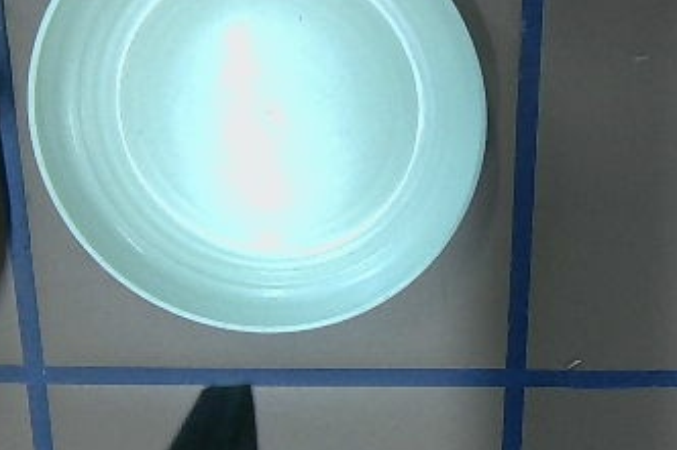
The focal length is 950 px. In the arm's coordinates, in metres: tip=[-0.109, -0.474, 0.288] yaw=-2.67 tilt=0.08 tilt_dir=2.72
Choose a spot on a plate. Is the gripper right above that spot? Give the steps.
Plate: at (255, 90)
Spot straight below the gripper: (483, 98)
Gap right in the picture ≈ -0.101 m
Gap up in the picture ≈ 0.004 m
Picture right, in the arm's axes = (cos(yaw), sin(yaw)) = (cos(-2.67), sin(-2.67)) = (-0.891, -0.454)
Picture up, in the arm's axes = (-sin(yaw), cos(yaw)) = (0.454, -0.891)
Move = gap right × picture right + gap up × picture up = -0.101 × (-0.891, -0.454) + 0.004 × (0.454, -0.891) = (0.092, 0.042) m
Goal = tip + move = (-0.109, -0.474) + (0.092, 0.042) = (-0.017, -0.432) m
Length of the move = √(0.092² + 0.042²) = 0.101 m
Lined up (within 0.02 m)? 0.101 ≥ 0.02, so no
